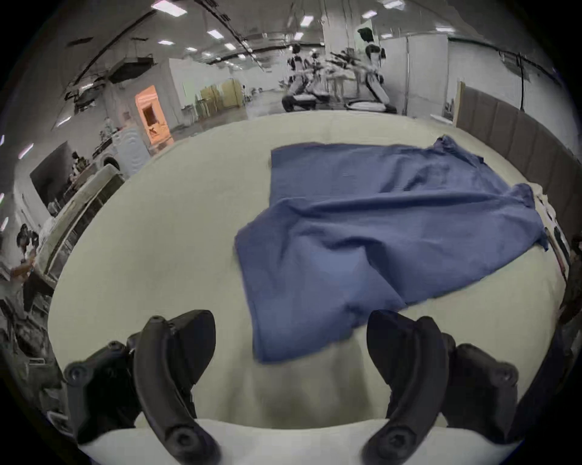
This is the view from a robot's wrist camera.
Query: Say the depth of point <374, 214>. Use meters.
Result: 0.191 m
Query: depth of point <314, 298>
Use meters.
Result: 0.137 m
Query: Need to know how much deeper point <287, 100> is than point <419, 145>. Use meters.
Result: 2.407 m
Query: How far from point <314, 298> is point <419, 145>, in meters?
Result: 0.510 m
